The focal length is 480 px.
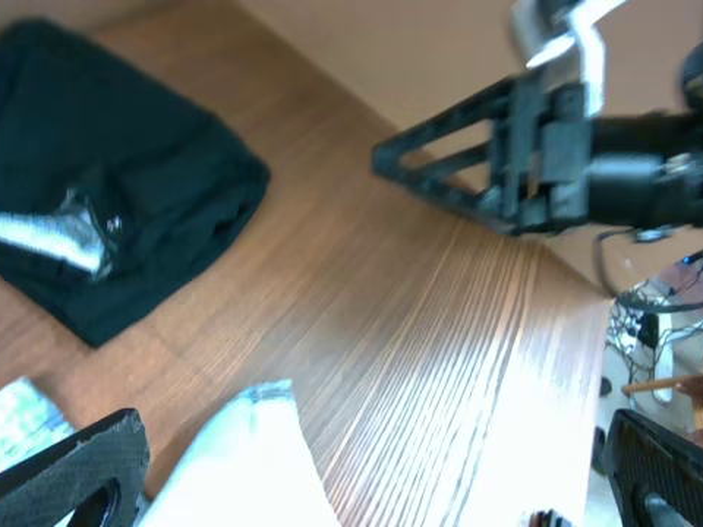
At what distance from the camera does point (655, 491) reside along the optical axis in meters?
0.077

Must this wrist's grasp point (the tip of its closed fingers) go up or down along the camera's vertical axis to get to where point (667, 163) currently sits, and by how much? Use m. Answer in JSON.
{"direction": "up", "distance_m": 0.079}

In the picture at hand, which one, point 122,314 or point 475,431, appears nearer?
point 122,314

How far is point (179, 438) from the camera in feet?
1.292

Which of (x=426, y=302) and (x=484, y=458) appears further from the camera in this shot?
(x=426, y=302)

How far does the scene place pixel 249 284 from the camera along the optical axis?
49.2 centimetres

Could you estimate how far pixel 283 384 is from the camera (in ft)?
1.481

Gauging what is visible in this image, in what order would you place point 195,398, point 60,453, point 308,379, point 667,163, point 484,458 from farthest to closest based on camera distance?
1. point 484,458
2. point 308,379
3. point 195,398
4. point 667,163
5. point 60,453

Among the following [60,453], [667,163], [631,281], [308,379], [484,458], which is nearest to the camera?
[60,453]

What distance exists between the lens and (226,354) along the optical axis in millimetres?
445

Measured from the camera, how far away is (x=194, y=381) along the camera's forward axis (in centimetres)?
42.1

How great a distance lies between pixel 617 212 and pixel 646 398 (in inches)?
75.18

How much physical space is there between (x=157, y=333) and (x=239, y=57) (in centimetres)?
41.5

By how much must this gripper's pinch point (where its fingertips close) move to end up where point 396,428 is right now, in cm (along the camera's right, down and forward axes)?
(4.0, 13.1, 37.9)

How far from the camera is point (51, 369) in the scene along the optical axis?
383 millimetres

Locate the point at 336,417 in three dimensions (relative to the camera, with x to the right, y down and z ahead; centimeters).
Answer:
(-1.4, 14.8, 45.5)

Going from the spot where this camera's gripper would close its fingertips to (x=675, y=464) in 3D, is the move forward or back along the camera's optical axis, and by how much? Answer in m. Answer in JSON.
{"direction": "back", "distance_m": 0.024}

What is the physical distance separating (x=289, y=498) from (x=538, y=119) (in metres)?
0.352

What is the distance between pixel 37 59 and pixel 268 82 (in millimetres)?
278

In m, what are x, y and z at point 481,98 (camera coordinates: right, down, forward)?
(0.059, -0.075, 0.212)

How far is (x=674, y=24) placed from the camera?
50.4 centimetres

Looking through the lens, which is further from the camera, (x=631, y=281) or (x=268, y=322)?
(x=631, y=281)

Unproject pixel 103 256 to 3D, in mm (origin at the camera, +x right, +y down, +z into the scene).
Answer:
(-202, -5, 399)

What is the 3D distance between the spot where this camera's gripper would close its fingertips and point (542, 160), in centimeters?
15.6

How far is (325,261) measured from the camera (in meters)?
0.545

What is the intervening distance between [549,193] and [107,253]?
0.346 m

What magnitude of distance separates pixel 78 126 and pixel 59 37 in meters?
0.112
